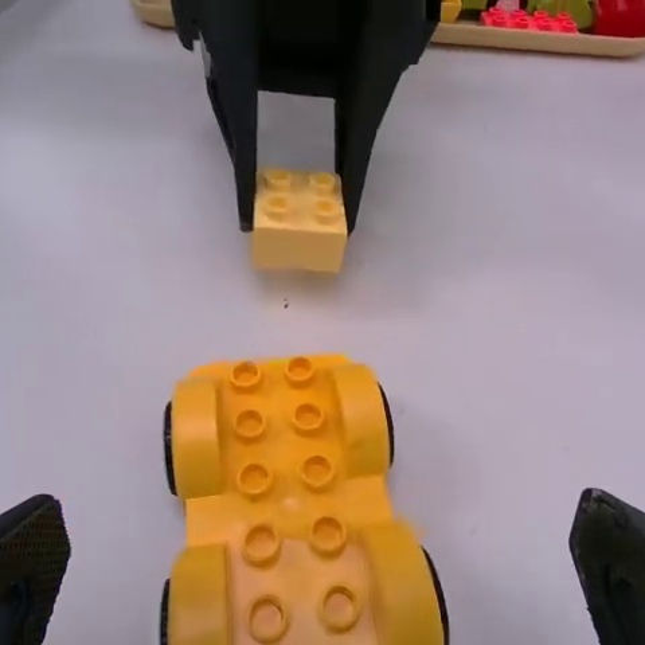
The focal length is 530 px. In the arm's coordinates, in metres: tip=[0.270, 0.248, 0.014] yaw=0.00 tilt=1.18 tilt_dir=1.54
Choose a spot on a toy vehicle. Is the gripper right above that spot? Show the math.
Toy vehicle: at (298, 554)
Where the gripper would land: (309, 578)
Gap right in the picture ≈ -0.003 m
Gap up in the picture ≈ 0.005 m
Picture right, in the arm's axes = (cos(yaw), sin(yaw)) = (cos(0.00), sin(0.00)) = (1.000, 0.000)
Picture up, in the arm's axes = (-sin(yaw), cos(yaw)) = (0.000, 1.000)
Move = gap right · picture right + gap up · picture up = -0.003 · (1.000, 0.000) + 0.005 · (0.000, 1.000) = (-0.003, 0.005) m
Goal = tip + move = (0.270, 0.248) + (-0.003, 0.005) = (0.267, 0.253) m
Distance to move = √((-0.003)² + 0.005²) = 0.006 m
Lined up (within 0.02 m)? 0.006 < 0.02, so yes
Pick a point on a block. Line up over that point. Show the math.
Block: at (298, 225)
Where the gripper would land: (309, 578)
Gap right in the picture ≈ -0.005 m
Gap up in the picture ≈ 0.108 m
Picture right, in the arm's axes = (cos(yaw), sin(yaw)) = (cos(0.00), sin(0.00)) = (1.000, 0.000)
Picture up, in the arm's axes = (-sin(yaw), cos(yaw)) = (0.000, 1.000)
Move = gap right · picture right + gap up · picture up = -0.005 · (1.000, 0.000) + 0.108 · (0.000, 1.000) = (-0.005, 0.108) m
Goal = tip + move = (0.270, 0.248) + (-0.005, 0.108) = (0.265, 0.356) m
Distance to move = √((-0.005)² + 0.108²) = 0.108 m
Already lined up (within 0.02 m)? 0.108 ≥ 0.02, so no
